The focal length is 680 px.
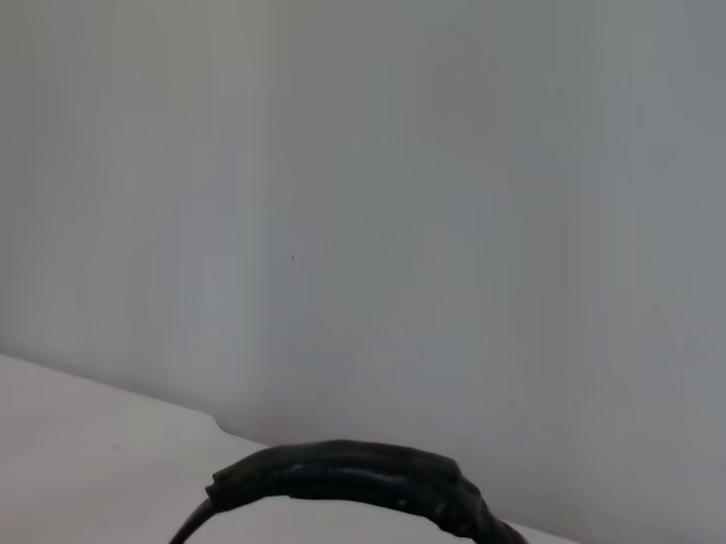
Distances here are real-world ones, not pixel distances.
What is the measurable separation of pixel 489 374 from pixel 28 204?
0.55 meters

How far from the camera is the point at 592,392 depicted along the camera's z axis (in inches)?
17.70

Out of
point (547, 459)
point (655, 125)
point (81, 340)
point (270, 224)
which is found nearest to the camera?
point (655, 125)

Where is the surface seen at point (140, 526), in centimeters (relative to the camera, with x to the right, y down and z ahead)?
(-14.1, 15.5, 42.5)

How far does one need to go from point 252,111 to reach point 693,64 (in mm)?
335

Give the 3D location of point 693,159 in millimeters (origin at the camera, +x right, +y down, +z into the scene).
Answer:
(186, -66, 400)

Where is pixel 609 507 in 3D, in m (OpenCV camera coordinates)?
(0.156, 0.152, 0.452)

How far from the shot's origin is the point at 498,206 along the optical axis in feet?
1.53

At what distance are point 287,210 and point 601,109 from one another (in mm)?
259

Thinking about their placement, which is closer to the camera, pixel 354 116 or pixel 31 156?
pixel 354 116

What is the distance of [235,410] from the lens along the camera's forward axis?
24.71 inches

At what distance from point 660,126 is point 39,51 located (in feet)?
2.01

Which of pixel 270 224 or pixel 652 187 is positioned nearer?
pixel 652 187

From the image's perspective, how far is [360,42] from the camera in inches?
20.01

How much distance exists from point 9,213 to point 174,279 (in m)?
0.27

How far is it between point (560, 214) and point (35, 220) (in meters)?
0.58

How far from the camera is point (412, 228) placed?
0.51 metres

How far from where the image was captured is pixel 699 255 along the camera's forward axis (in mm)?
406

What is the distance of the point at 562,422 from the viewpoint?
46.3 centimetres

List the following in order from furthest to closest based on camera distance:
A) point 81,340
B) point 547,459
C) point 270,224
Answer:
point 81,340 → point 270,224 → point 547,459

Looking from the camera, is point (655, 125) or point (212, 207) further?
point (212, 207)

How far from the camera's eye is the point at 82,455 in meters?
0.53

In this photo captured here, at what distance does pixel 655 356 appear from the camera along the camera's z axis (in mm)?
426
